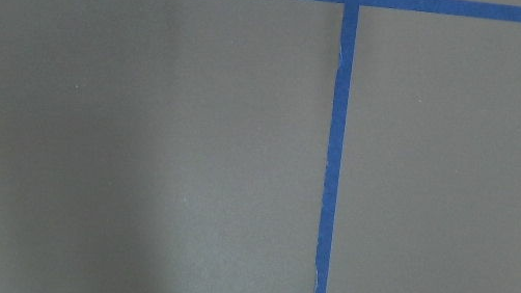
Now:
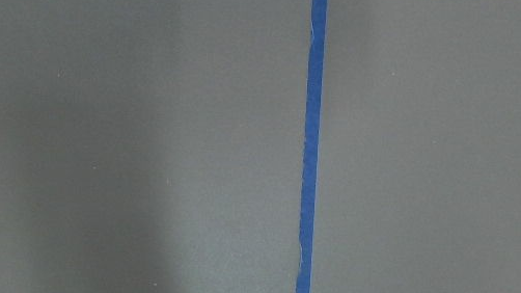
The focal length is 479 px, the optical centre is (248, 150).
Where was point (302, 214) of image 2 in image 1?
[319, 238]
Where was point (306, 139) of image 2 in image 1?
[328, 163]
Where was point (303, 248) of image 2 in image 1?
[318, 273]
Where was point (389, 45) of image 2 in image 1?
[418, 71]
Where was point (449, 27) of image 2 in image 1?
[479, 56]
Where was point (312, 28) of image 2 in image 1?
[341, 50]
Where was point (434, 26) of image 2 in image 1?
[463, 55]
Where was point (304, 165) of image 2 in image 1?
[324, 189]
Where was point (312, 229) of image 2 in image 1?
[329, 253]
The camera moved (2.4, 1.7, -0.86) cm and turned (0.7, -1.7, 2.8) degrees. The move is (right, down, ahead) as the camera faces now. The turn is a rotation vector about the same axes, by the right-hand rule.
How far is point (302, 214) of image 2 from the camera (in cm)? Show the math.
In image 1: (319, 238)
Lens distortion: small
With the camera's turn undone = (319, 238) rotated by (-0.7, 1.7, -2.8) degrees = (338, 241)
Shift in x = 338 - 302 = 36 px
Pixels from centre = 338 - 248 = 90 px
Depth = (focal length × move right - pixels from centre × move ahead) / shift = (479 × 2.4 - 90 × (-0.86)) / 36 = (1149.6 - (-77.4)) / 36 = 1227 / 36 = 34.1 cm
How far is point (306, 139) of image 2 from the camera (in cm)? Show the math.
In image 1: (328, 163)
Lens distortion: small
With the camera's turn undone = (328, 163) rotated by (-0.7, 1.7, -2.8) degrees = (343, 165)
Shift in x = 343 - 306 = 37 px
Pixels from centre = 343 - 248 = 95 px
Depth = (focal length × move right - pixels from centre × move ahead) / shift = (479 × 2.4 - 95 × (-0.86)) / 37 = (1149.6 - (-81.7)) / 37 = 1231.3 / 37 = 33.3 cm
